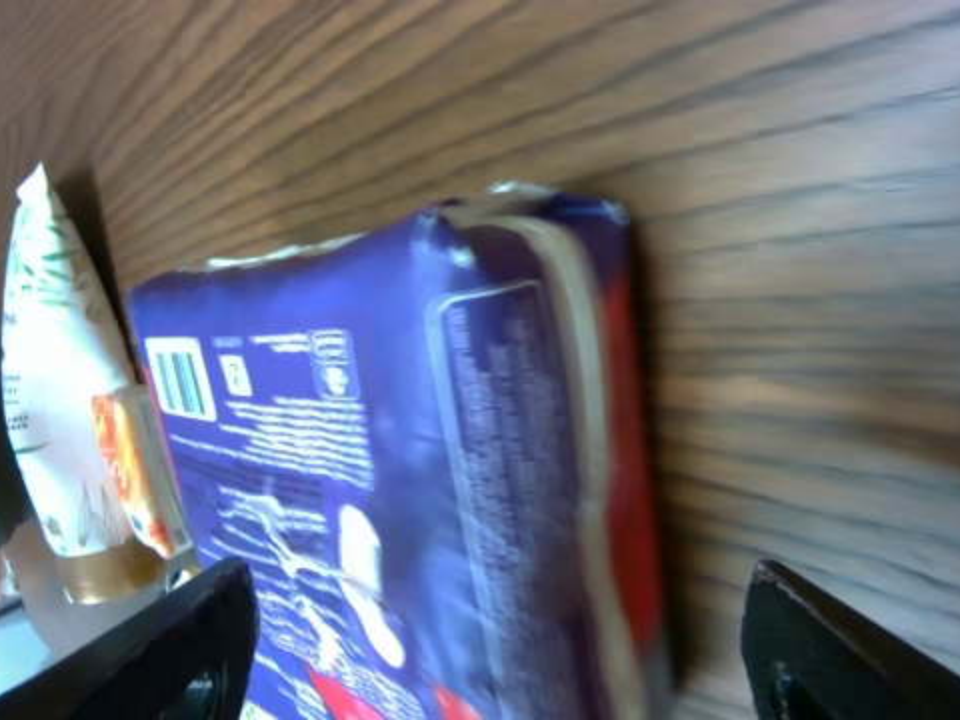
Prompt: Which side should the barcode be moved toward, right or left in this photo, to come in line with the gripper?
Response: right

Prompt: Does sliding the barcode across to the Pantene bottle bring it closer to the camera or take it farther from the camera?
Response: farther

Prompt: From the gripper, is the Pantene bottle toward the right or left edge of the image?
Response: left

